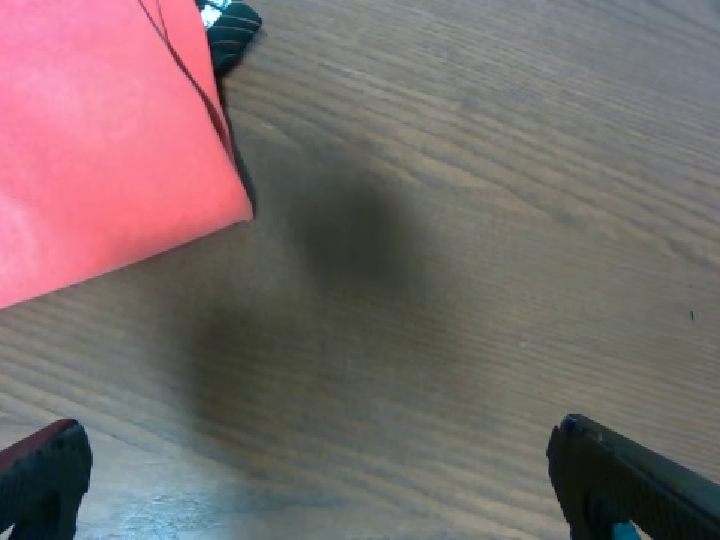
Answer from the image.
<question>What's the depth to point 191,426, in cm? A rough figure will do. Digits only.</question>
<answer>23</answer>
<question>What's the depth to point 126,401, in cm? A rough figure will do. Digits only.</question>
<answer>22</answer>
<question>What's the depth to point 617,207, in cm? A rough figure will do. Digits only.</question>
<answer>33</answer>
